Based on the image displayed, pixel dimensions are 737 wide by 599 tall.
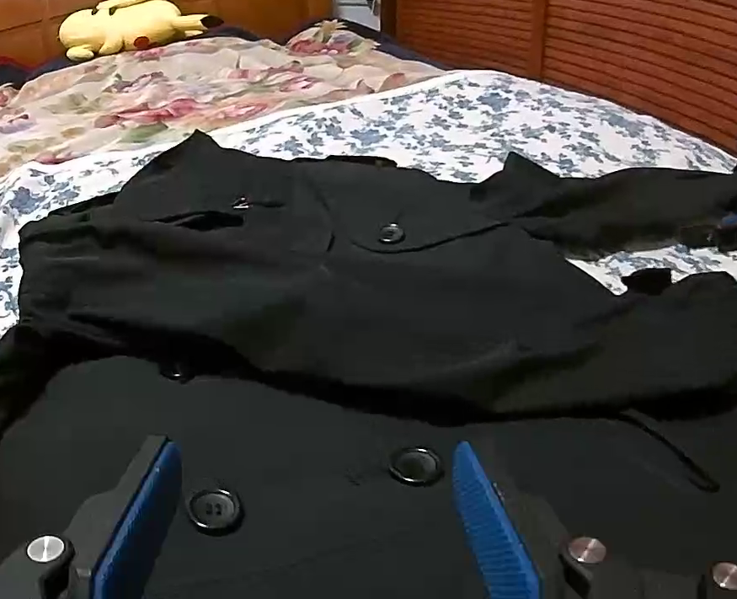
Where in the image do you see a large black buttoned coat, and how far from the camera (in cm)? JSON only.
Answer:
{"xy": [372, 292], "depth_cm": 32.5}

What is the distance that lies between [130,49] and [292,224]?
1291mm

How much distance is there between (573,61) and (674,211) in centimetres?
67.9

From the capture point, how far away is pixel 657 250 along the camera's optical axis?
1.463 feet

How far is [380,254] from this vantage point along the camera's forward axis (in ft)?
1.30

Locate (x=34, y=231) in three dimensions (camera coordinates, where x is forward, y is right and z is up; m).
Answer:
(0.350, -0.263, 0.057)

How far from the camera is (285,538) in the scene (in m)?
0.19

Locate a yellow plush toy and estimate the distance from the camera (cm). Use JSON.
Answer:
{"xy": [128, 23], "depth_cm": 129.4}

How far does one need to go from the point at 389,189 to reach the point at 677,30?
71.5 centimetres

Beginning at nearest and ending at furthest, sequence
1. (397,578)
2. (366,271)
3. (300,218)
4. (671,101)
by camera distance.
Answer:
(397,578) → (366,271) → (300,218) → (671,101)

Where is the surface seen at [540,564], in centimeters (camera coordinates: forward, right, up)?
(7.3, 2.8, -4.2)

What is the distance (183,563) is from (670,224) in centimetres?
50.7

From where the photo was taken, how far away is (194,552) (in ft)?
0.59

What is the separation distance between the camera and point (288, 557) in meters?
0.18

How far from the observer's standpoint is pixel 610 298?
0.35 meters

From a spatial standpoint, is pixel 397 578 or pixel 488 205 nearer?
pixel 397 578

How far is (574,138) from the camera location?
645 mm

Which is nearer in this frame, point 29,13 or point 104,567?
point 104,567

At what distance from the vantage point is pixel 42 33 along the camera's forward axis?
129.5cm
